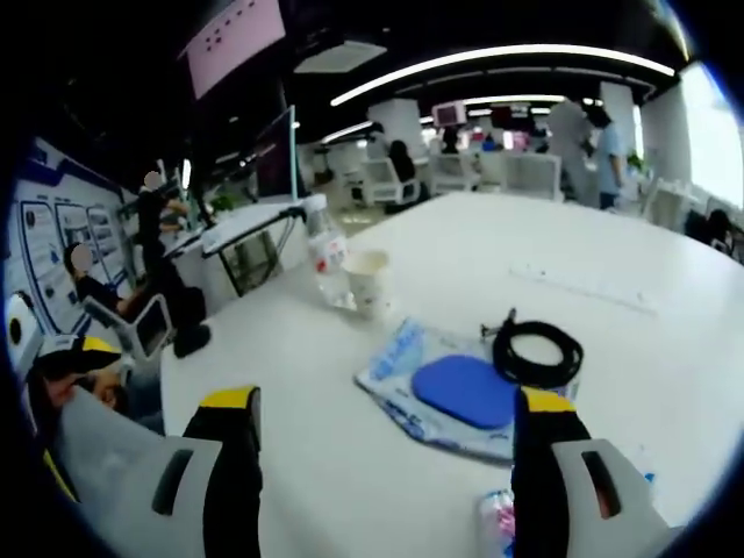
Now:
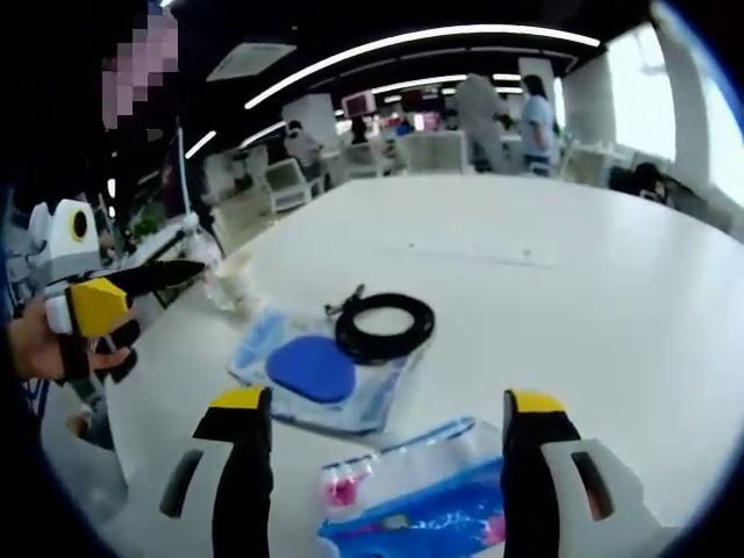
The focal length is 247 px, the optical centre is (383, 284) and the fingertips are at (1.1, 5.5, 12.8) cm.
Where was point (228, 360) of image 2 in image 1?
[357, 369]
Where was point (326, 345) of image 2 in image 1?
[482, 368]
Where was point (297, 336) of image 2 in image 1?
[447, 354]
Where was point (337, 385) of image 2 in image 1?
[499, 412]
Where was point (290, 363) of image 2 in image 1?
[441, 382]
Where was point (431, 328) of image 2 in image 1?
[579, 364]
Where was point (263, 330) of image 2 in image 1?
[404, 342]
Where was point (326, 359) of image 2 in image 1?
[483, 383]
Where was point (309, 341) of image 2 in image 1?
[462, 361]
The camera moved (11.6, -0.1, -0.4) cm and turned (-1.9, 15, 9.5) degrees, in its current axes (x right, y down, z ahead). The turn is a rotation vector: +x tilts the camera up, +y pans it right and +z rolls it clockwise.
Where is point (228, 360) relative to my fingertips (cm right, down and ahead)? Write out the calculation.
Match in image 1: (357, 369)
Lens distortion: too large to triangulate
Depth by eye ≈ 27.3 cm
Right of the camera ≈ -20.9 cm
Down from the camera ≈ 10.3 cm
From the fingertips = (right, down, depth) − fingertips = (-20.9, 10.3, 27.3) − (1.1, 5.5, 12.8) = (-22.0, 4.8, 14.5) cm
Would closing now pinch that exact spot? no
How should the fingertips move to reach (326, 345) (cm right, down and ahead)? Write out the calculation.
Match in image 1: (482, 368)
Lens distortion: too large to triangulate
Depth by eye ≈ 25.7 cm
Right of the camera ≈ -6.2 cm
Down from the camera ≈ 6.7 cm
From the fingertips = (right, down, depth) − fingertips = (-6.2, 6.7, 25.7) − (1.1, 5.5, 12.8) = (-7.3, 1.2, 12.9) cm
Would closing now pinch that exact spot? no
